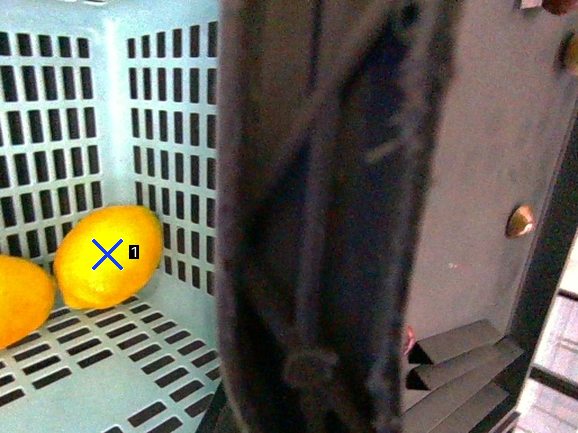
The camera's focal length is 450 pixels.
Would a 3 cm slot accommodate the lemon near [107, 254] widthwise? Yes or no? no
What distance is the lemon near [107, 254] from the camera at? about 29 cm
